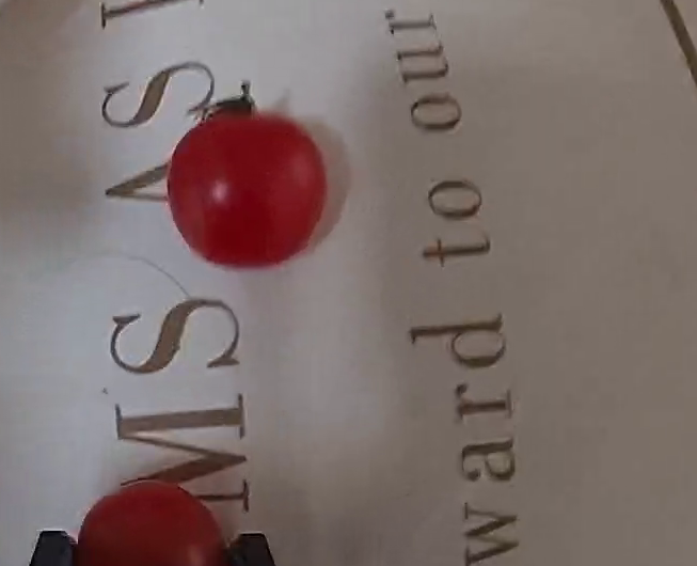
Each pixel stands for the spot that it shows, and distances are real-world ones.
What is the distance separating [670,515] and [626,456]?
0.059ft

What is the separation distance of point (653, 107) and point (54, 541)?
16.7cm

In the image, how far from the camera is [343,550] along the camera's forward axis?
128 mm

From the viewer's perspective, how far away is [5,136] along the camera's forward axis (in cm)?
15.4

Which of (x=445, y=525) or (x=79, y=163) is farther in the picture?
(x=79, y=163)

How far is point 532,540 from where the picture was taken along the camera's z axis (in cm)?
12.8

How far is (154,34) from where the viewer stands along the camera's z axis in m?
0.159

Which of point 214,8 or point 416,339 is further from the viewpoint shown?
point 214,8

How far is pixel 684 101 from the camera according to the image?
0.498 feet

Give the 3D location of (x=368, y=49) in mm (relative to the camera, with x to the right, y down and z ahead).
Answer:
(8, -57, 156)

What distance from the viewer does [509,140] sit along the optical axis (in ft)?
0.490

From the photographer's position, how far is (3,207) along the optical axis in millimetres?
149

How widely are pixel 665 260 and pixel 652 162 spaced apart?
0.024m

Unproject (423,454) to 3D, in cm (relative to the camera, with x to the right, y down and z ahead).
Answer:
(1.6, 3.4, 13.3)

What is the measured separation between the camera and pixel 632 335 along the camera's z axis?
0.138m

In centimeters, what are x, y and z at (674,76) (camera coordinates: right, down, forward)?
(8.9, -5.6, 15.4)

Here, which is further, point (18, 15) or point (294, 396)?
point (18, 15)

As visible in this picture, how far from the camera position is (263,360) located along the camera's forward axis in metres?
0.138

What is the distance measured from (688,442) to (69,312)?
0.145 m

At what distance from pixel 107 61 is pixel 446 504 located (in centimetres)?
13.4

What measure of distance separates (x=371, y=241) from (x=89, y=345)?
0.221 feet
